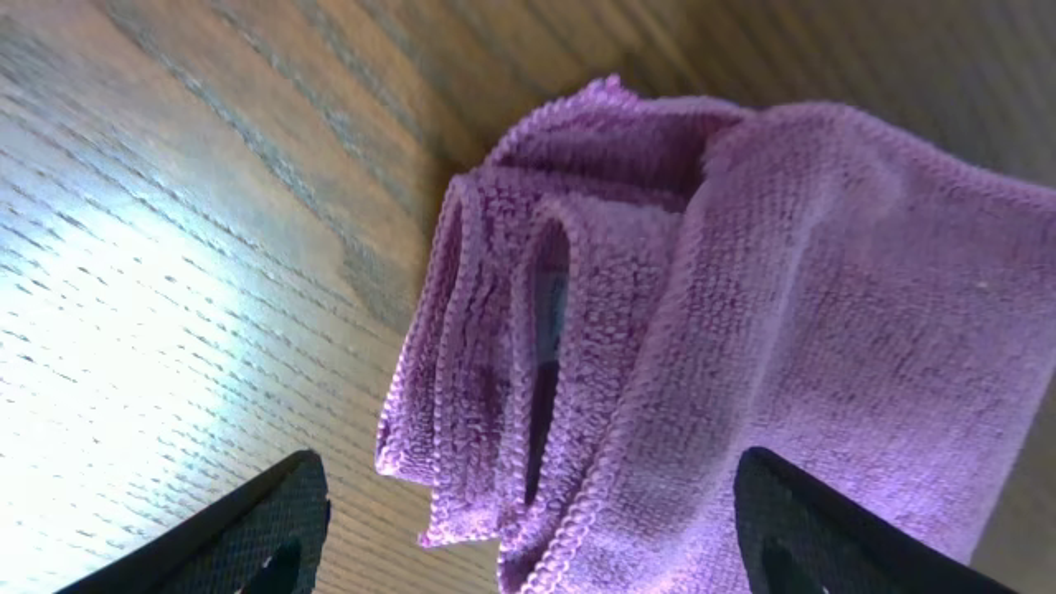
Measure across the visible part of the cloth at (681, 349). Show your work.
Real span ≈ 14.4 cm
Opposite edges: (415, 319), (1043, 390)
Span in the image = √((1043 − 415)² + (390 − 319)²) = 632 px
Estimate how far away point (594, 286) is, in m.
0.095
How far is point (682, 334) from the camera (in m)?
0.094
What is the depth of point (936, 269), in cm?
11.3
